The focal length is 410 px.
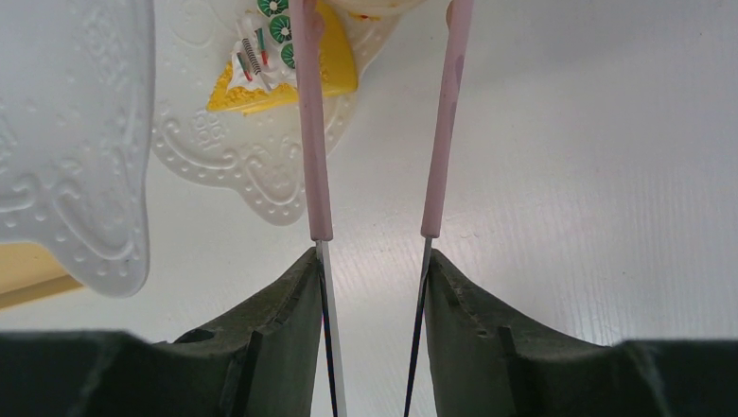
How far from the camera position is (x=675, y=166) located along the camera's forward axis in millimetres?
190

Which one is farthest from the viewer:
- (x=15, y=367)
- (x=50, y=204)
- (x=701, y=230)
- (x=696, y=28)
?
(x=701, y=230)

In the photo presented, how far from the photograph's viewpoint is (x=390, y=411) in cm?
29.2

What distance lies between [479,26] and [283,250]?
167 mm

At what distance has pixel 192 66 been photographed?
0.723 feet

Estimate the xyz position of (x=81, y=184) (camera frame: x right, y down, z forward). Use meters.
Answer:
(-0.077, -0.006, 0.110)

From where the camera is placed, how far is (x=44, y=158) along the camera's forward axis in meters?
0.11

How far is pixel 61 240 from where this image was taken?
113 millimetres

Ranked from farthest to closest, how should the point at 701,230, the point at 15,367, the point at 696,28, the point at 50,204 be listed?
the point at 701,230, the point at 696,28, the point at 50,204, the point at 15,367

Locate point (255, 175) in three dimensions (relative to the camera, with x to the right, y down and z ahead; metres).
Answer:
(-0.066, -0.019, 0.239)

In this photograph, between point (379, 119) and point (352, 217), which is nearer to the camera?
point (379, 119)

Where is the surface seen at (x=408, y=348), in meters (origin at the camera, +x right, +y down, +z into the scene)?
(0.026, 0.092, 0.266)

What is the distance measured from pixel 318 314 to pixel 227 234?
0.525 ft

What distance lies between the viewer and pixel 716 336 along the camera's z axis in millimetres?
219

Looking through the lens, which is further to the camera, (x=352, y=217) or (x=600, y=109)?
(x=352, y=217)

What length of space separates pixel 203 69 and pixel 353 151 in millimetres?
91

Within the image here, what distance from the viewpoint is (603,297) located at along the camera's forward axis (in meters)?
0.22

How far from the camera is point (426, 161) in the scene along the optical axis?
0.705ft

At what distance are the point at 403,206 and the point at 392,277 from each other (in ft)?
0.16

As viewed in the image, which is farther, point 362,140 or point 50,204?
point 362,140

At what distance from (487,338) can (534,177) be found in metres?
0.15

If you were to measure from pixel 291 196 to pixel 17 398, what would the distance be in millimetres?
210

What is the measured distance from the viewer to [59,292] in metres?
0.31
